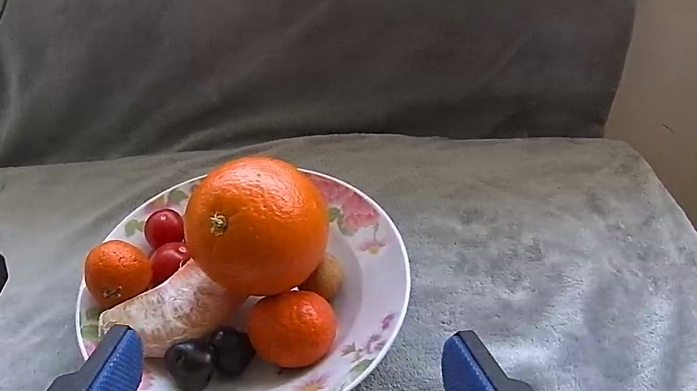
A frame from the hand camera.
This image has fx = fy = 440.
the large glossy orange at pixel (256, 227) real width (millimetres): 62
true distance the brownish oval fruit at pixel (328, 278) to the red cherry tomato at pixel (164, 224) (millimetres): 103
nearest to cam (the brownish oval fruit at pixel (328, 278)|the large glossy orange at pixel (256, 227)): large glossy orange
